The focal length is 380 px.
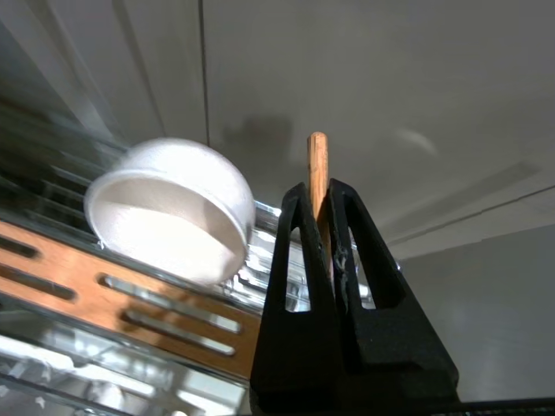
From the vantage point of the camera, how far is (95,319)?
0.972 feet

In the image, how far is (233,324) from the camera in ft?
0.993

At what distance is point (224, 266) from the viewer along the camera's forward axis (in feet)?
1.089

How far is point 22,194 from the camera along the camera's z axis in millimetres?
358

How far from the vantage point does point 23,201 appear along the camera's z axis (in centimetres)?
35.0

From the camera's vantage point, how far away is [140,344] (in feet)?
0.965

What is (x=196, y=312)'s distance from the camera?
30.4 centimetres

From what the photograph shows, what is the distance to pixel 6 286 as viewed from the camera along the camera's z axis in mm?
294
